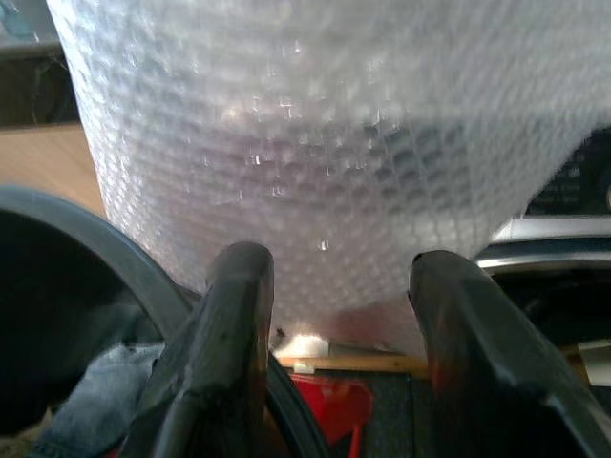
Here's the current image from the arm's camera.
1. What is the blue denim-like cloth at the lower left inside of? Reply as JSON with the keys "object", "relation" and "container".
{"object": "blue denim-like cloth", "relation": "in", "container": "round black bin"}
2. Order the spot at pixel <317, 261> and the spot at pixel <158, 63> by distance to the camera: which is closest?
the spot at pixel <158, 63>
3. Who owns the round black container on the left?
I can't tell from the photo who owns it.
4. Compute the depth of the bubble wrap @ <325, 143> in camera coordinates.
12.2 centimetres
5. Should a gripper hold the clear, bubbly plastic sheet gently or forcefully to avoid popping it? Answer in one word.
Gently
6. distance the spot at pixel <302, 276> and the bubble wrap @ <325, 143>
7.0 centimetres
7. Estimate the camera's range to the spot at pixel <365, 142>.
12.4 centimetres
